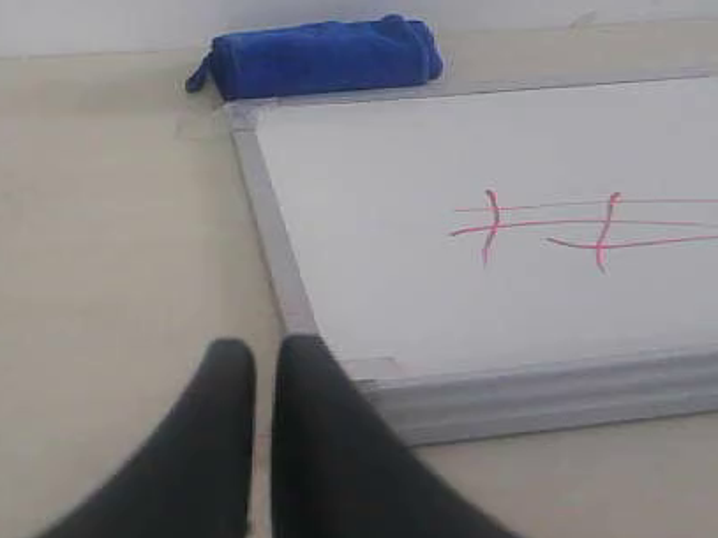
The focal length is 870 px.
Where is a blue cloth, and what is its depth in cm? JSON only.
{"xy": [323, 57], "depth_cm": 59.1}
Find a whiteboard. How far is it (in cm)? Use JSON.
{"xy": [554, 223], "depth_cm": 47.2}
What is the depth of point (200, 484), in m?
0.077
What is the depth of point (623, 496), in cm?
32.4
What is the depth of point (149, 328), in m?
0.404
